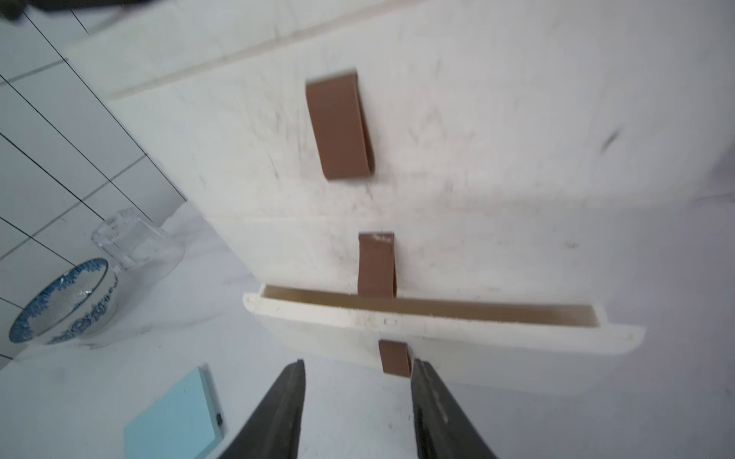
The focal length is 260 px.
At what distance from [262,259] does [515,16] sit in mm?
178

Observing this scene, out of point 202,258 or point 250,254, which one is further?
point 202,258

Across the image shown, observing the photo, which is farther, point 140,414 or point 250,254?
point 140,414

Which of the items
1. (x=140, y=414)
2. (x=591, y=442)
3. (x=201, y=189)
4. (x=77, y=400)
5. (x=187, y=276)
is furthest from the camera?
(x=187, y=276)

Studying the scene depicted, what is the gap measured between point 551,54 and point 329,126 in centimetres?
6.9

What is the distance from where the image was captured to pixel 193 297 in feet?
1.185

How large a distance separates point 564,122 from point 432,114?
0.041m

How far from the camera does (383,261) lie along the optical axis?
0.429 feet

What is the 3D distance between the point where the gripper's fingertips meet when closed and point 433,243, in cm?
7.0

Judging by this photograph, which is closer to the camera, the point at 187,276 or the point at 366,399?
the point at 366,399

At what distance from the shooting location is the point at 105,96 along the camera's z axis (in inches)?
4.47

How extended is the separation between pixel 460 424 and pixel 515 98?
8.8cm

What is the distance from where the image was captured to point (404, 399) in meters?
0.200

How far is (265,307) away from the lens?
0.648ft

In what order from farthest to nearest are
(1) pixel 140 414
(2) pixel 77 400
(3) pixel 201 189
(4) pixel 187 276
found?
(4) pixel 187 276, (2) pixel 77 400, (1) pixel 140 414, (3) pixel 201 189

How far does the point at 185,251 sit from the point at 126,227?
0.293 feet

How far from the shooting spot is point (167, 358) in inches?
11.91

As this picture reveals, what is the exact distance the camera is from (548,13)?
0.216 ft

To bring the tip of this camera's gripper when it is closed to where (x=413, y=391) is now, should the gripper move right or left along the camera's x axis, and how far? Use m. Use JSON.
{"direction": "right", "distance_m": 0.020}

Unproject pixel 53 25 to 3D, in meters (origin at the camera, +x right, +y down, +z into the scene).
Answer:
(-0.491, -0.309, 0.413)

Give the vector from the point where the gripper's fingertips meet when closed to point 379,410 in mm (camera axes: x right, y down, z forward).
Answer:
(17, 81, 104)

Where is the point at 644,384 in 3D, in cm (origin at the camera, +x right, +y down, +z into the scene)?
(19.8, 10.0, 17.6)

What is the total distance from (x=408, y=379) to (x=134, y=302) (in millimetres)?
417

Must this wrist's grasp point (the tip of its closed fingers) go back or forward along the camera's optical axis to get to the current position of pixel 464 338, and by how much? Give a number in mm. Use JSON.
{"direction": "forward", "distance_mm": 49}

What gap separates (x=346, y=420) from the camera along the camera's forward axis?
0.660 ft

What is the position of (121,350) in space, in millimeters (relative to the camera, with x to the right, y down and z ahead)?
(-303, 145, 330)

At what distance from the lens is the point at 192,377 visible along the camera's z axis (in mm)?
267
